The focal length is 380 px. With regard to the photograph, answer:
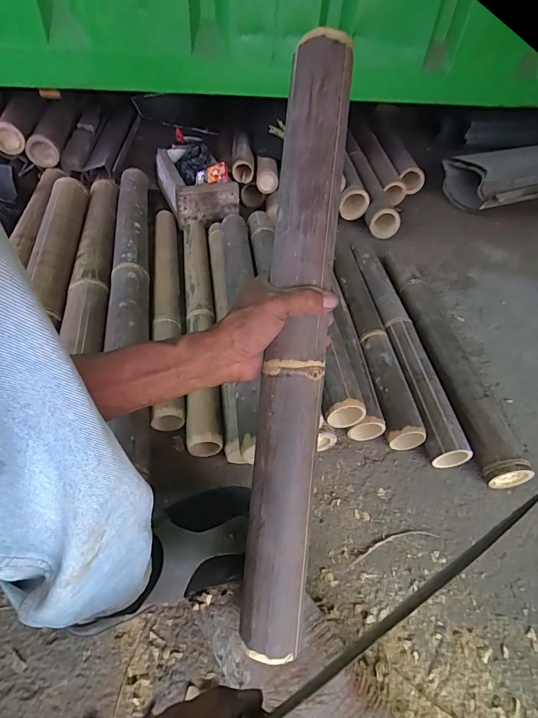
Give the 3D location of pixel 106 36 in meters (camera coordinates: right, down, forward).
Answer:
(-0.407, -0.806, 0.944)

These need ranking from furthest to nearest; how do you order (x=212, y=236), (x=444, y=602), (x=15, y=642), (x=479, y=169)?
(x=479, y=169) → (x=212, y=236) → (x=444, y=602) → (x=15, y=642)

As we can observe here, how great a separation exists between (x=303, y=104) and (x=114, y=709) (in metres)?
0.670

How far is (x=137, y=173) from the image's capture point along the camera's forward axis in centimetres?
111.8

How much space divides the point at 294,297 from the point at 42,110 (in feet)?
5.325

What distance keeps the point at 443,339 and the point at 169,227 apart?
2.451 ft

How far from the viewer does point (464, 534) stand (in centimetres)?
56.8

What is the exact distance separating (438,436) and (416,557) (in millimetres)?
185

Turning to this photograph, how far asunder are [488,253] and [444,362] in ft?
2.147

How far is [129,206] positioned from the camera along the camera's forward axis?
0.989m

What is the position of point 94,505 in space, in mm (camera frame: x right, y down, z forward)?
(-106, 89, 230)

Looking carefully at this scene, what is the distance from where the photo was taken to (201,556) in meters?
0.413

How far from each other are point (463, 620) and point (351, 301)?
599 mm

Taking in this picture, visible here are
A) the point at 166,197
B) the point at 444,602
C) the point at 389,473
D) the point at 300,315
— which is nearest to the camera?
the point at 300,315

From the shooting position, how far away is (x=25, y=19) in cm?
87.3

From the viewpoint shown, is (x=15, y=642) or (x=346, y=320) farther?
(x=346, y=320)

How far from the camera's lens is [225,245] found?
2.845 ft

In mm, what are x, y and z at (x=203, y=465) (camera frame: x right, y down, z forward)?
(-108, 173, 617)

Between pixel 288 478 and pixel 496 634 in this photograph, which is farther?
pixel 496 634

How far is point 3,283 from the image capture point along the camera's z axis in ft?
0.482

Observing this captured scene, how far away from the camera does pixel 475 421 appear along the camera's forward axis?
2.095 ft

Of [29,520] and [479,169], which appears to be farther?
[479,169]

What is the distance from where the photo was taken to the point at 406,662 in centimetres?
45.9
